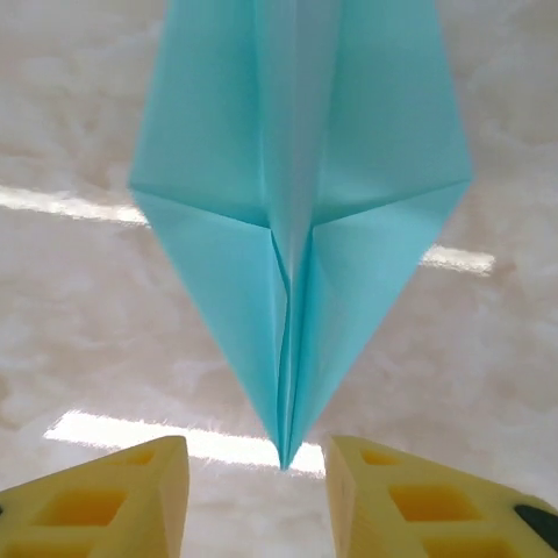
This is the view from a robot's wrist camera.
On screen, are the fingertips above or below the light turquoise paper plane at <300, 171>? below
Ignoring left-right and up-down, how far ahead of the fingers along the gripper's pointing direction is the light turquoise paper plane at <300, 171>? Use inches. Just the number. 3.8
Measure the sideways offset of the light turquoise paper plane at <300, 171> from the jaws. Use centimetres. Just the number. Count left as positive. -1.6
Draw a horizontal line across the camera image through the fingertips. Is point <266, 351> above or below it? above
